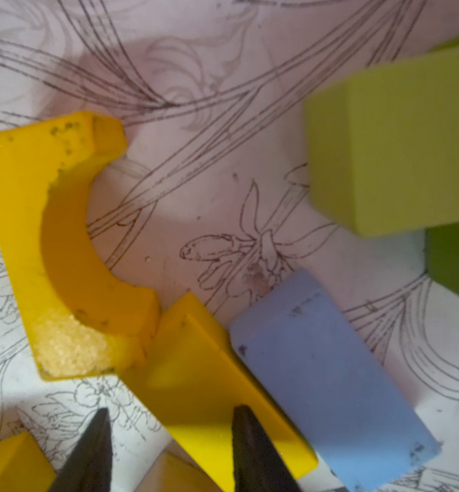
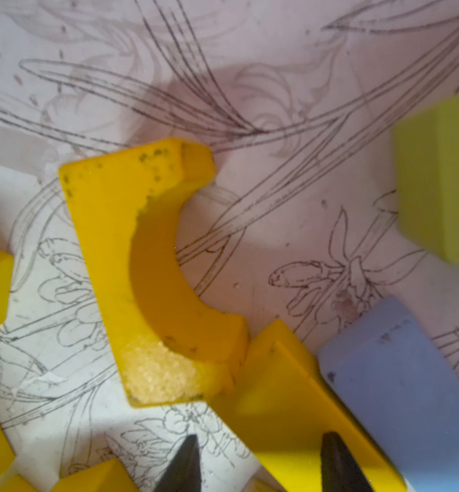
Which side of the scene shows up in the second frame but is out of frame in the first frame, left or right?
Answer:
left
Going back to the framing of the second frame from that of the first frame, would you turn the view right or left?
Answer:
left
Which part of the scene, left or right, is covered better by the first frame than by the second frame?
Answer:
right
